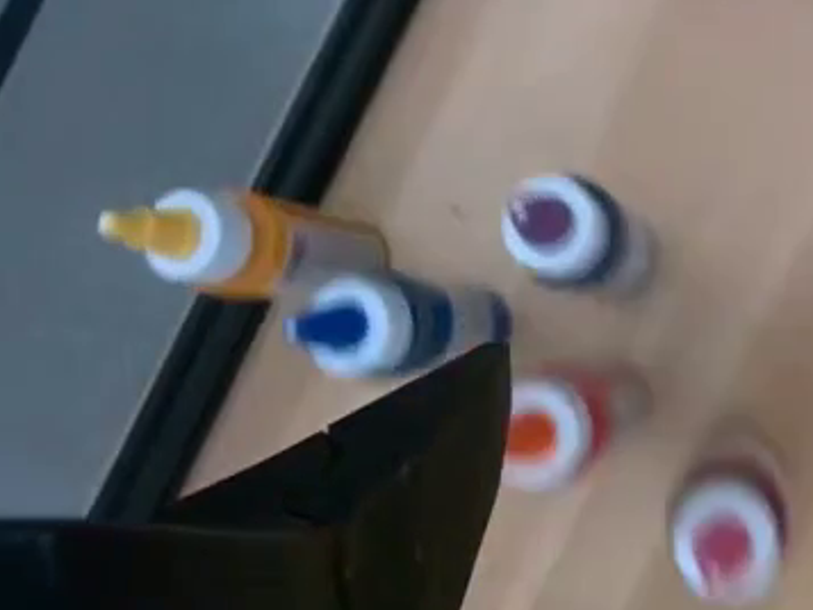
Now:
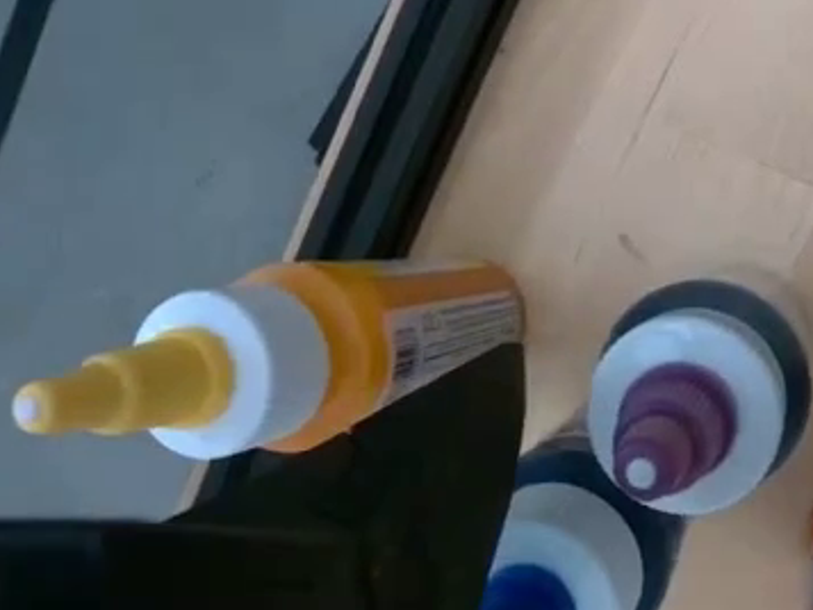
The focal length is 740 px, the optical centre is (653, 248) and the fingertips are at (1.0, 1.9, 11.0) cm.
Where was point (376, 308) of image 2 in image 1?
[284, 219]
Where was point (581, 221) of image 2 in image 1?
[428, 195]
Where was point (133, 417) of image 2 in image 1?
[150, 242]
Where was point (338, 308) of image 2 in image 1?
[263, 217]
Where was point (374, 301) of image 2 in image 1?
[283, 216]
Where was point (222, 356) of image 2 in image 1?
[196, 225]
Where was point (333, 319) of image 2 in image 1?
[259, 222]
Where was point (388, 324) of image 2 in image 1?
[290, 228]
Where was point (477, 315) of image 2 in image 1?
[350, 241]
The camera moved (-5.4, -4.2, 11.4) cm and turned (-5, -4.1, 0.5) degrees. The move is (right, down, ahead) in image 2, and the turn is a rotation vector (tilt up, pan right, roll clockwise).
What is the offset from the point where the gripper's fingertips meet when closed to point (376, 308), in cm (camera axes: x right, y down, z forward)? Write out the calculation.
Same point in image 1: (284, 219)
Lens distortion: small
Corrected for the turn = (284, 219) rotated by (5, 4.1, -0.5) degrees = (345, 159)
Disparity in y = 159 - 308 = -149 px
Pixels from centre = 159 - 248 = -89 px
Depth = (focal length * move down - pixels from centre * move ahead) / disparity = (740 * (-4.2) - (-89) * 11.4) / (-149) = (-3108 - (-1014.6)) / (-149) = -2093.4 / (-149) = 14.0 cm
Right of the camera = (x - centre x) * depth / focal length = (376 - 653) * 14.0 / 740 = -5.2 cm
Down from the camera = (y - centre y) * depth / focal length = (308 - 248) * 14.0 / 740 = 1.1 cm
From the fingertips = (right, down, depth) - fingertips = (-5.2, 1.1, 14.0) - (1.0, 1.9, 11.0) = (-6.2, -0.8, 3.0) cm
Would the fingertips close on that exact spot? no
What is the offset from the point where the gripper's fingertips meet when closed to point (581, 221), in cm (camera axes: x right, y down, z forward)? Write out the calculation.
Same point in image 1: (428, 195)
Lens distortion: small
Corrected for the turn = (428, 195) rotated by (5, 4.1, -0.5) degrees = (482, 133)
Disparity in x = 482 - 581 = -99 px
Pixels from centre = 482 - 653 = -171 px
Depth = (focal length * move right - pixels from centre * move ahead) / disparity = (740 * (-5.4) - (-171) * 11.4) / (-99) = (-3996 - (-1949.4)) / (-99) = -2046.6 / (-99) = 20.7 cm
Right of the camera = (x - centre x) * depth / focal length = (581 - 653) * 20.7 / 740 = -2.0 cm
Down from the camera = (y - centre y) * depth / focal length = (221 - 248) * 20.7 / 740 = -0.8 cm
From the fingertips = (right, down, depth) - fingertips = (-2.0, -0.8, 20.7) - (1.0, 1.9, 11.0) = (-3.0, -2.7, 9.7) cm
Would the fingertips close on that exact spot? no
